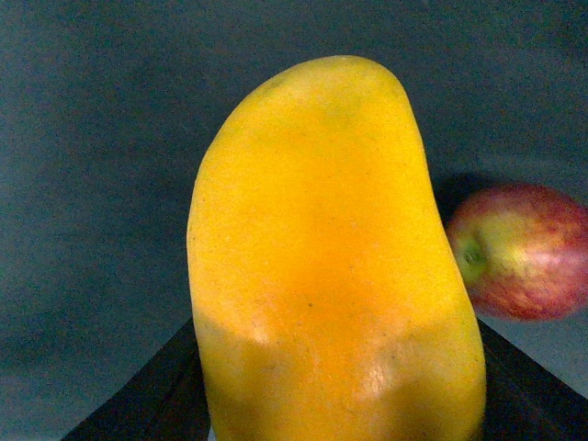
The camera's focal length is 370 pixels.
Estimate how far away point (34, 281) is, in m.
0.253
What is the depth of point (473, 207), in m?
0.194
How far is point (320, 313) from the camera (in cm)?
6.6
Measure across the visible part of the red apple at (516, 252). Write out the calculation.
True span ≈ 6.8 cm
Edges: (516, 185), (516, 320)
Span in pixels = 320 - 185 = 135 px
